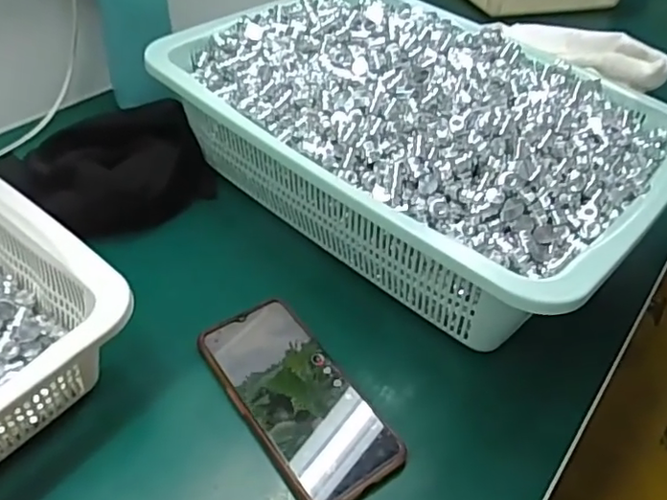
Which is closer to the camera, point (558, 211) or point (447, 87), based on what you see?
point (558, 211)

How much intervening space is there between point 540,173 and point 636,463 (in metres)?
1.24

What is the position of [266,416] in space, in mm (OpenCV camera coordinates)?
(-45, 114, 398)

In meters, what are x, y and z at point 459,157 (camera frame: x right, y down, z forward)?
(0.091, -0.067, 0.417)

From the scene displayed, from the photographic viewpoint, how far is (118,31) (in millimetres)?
605

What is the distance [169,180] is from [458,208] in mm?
260

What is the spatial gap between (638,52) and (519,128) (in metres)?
0.50

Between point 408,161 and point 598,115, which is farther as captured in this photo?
point 598,115

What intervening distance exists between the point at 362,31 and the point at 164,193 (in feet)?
0.76

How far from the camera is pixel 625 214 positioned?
43.2 centimetres

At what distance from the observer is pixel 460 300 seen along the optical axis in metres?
0.42

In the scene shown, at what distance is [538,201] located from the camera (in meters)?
0.41

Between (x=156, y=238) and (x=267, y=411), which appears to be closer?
(x=267, y=411)

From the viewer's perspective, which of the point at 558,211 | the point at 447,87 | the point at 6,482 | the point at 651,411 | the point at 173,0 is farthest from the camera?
the point at 651,411

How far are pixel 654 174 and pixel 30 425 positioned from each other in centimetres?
49.6

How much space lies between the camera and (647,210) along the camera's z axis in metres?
0.42

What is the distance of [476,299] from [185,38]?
36.5 centimetres

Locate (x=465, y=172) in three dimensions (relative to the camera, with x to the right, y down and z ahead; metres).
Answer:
(0.097, -0.056, 0.422)

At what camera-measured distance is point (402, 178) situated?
1.407 feet

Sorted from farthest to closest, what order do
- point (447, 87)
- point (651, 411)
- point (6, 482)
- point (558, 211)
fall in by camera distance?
point (651, 411) → point (447, 87) → point (558, 211) → point (6, 482)

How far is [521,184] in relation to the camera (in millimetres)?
408

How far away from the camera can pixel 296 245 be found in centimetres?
53.3

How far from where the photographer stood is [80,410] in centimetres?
40.8
